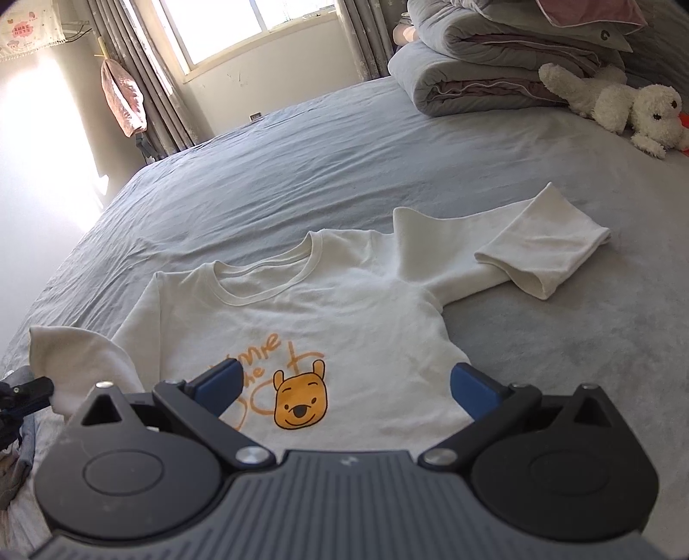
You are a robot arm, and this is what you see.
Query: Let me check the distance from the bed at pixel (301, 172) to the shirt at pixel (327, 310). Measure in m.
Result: approx. 0.390 m
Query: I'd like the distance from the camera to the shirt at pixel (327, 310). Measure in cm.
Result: approx. 29.9 cm
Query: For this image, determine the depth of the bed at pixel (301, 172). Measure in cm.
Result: approx. 59.4 cm
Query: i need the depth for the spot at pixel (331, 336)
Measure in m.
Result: approx. 0.275 m
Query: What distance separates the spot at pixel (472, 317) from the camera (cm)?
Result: approx. 24.9 cm
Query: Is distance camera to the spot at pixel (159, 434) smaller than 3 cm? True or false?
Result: false
